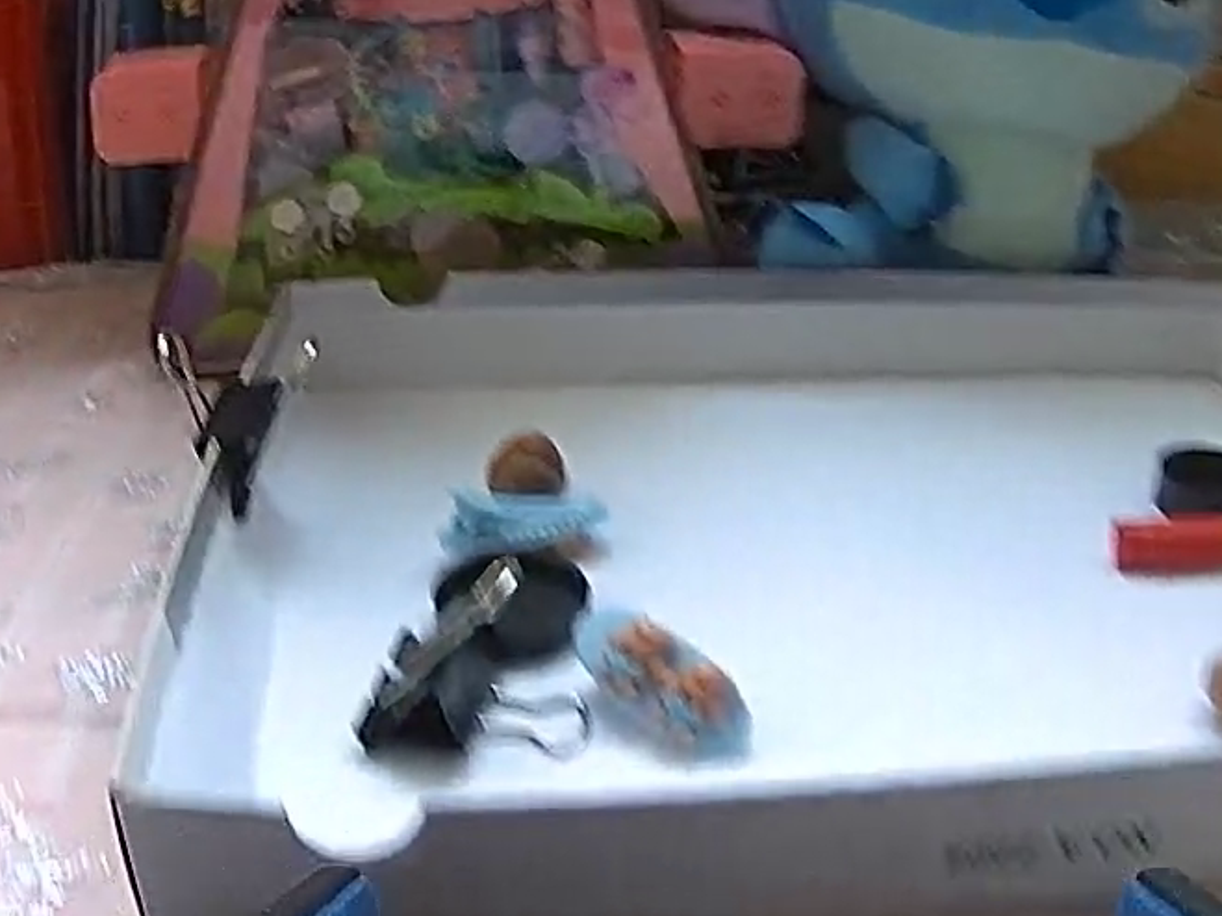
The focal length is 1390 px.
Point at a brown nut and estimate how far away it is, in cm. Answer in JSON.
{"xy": [523, 468], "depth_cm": 32.1}
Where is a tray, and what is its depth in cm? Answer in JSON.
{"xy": [863, 494], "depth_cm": 35.5}
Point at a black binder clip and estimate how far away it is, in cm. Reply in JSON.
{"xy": [225, 425], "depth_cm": 29.2}
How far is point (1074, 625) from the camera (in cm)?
30.8
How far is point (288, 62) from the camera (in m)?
0.375
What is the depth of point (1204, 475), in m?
0.358
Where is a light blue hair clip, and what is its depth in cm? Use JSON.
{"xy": [668, 694], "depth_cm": 25.7}
